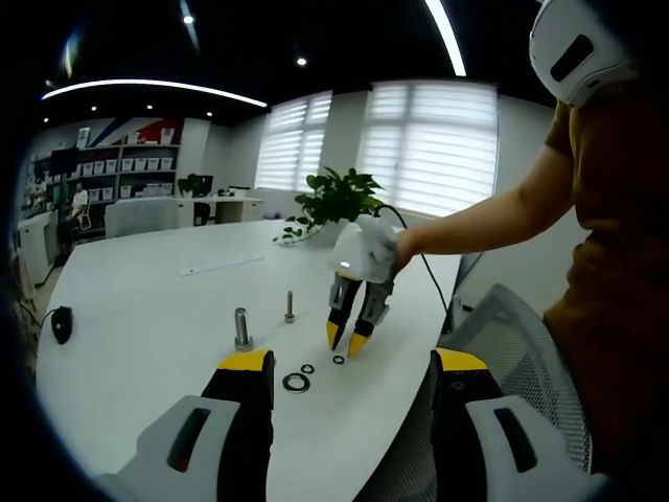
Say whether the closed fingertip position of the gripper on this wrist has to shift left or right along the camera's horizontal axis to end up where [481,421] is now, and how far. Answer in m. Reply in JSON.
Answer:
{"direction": "right", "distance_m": 0.040}

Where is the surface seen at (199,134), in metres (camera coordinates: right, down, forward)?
(-2.973, -2.521, 3.322)

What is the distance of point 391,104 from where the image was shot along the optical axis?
2330 millimetres

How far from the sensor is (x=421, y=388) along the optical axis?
0.27 m

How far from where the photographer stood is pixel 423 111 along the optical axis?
212.9 centimetres

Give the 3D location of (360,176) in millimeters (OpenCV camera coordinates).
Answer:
(76, -371, 970)

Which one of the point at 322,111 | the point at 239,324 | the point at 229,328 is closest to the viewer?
the point at 239,324

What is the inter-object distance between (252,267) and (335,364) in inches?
16.55

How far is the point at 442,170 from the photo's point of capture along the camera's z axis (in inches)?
85.21

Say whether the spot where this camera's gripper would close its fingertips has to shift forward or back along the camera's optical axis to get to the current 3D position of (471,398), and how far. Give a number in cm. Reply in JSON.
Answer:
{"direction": "back", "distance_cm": 5.5}

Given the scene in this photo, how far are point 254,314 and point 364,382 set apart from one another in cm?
23.7

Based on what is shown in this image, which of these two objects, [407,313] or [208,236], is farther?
[208,236]

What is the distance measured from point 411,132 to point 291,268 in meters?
2.43

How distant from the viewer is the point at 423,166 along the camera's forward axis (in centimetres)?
227.2

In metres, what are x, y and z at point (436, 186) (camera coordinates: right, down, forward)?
(1.039, -0.785, 2.238)

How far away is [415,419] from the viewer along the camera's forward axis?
0.22 meters

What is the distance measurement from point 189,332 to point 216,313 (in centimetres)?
7.7

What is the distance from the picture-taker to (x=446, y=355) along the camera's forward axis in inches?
3.74

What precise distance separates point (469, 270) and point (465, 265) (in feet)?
0.35

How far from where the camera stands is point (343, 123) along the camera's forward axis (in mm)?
2725

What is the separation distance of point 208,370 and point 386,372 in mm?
255

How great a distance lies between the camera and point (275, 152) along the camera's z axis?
3.61 metres

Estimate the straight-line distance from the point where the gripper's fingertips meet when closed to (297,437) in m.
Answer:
0.15

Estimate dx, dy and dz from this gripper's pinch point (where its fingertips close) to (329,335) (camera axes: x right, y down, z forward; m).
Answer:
(-0.024, 0.057, 0.197)

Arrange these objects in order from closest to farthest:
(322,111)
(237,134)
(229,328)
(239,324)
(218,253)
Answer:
(239,324), (229,328), (218,253), (322,111), (237,134)

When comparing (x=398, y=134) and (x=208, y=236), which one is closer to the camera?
(x=208, y=236)

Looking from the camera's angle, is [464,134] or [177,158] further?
[177,158]
